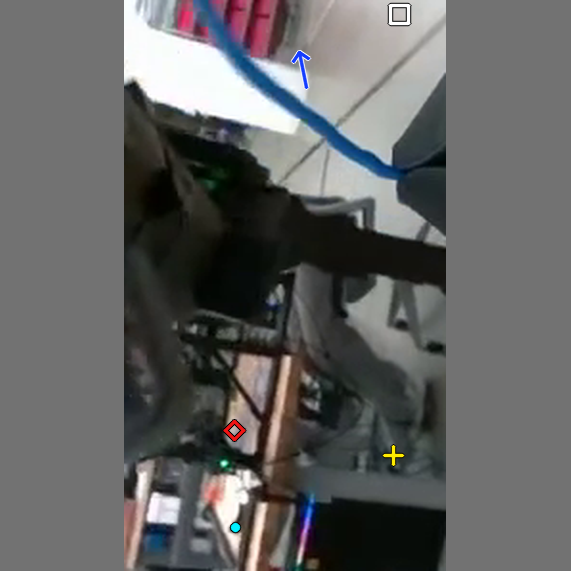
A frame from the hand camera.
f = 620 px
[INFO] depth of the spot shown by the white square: 3.80 m
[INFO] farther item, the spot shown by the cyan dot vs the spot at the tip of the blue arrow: the spot at the tip of the blue arrow
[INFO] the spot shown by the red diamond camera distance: 2.39 m
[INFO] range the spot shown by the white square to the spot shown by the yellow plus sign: 2.75 m
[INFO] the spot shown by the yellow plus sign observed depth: 2.45 m
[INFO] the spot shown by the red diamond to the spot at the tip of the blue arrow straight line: 4.63 m
